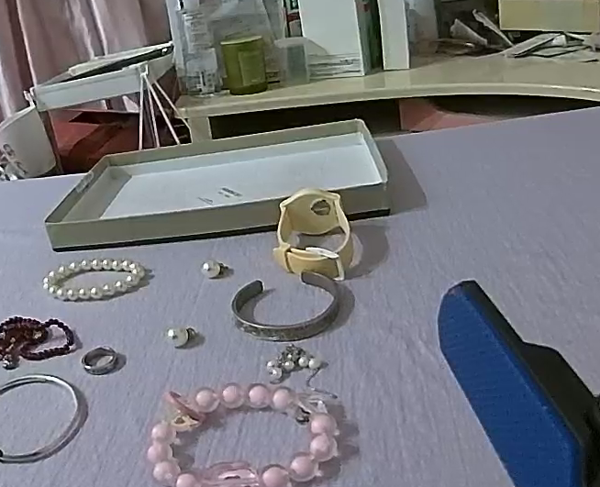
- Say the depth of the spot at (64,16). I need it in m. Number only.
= 1.19
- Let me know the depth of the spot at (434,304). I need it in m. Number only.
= 0.34
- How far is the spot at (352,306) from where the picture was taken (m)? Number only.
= 0.35
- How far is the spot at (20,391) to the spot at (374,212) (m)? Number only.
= 0.29
